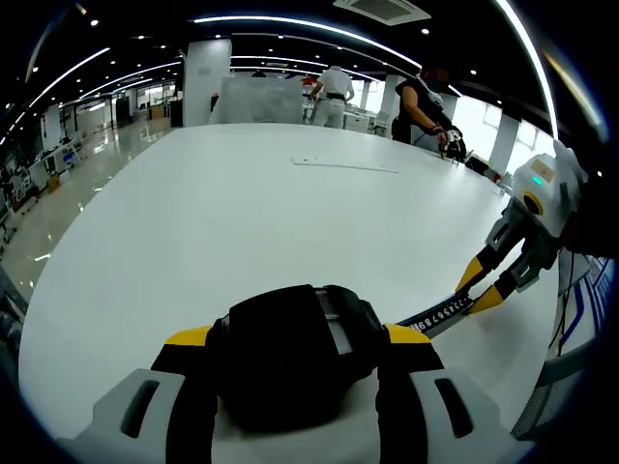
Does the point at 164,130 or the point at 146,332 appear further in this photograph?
the point at 164,130

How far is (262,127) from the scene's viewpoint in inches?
32.06

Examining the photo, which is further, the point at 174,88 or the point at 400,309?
the point at 174,88

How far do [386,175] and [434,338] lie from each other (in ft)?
1.450

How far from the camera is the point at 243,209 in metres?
0.275

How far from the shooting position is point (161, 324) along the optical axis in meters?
0.128

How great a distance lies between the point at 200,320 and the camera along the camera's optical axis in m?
0.142

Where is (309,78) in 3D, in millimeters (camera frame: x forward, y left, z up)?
(4859, -110, 4777)

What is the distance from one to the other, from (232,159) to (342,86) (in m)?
2.397

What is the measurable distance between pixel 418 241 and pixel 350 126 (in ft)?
11.265

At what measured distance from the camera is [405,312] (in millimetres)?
177

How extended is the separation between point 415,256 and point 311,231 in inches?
5.69

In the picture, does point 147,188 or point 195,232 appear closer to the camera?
point 195,232

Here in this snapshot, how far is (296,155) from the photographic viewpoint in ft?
1.662

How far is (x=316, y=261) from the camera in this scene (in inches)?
8.56

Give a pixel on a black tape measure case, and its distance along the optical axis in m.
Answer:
(295, 352), 0.065 m

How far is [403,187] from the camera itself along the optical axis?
450 millimetres

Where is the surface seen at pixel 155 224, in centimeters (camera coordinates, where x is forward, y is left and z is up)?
(22.1, 20.2, 1.5)
